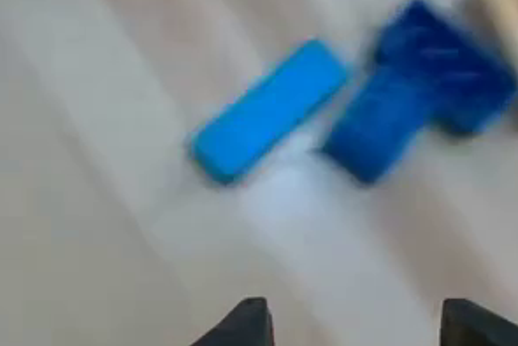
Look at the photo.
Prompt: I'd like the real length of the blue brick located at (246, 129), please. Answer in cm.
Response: 7.8

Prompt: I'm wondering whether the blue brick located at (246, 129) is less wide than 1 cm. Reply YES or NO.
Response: NO

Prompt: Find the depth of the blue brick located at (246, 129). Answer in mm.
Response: 249

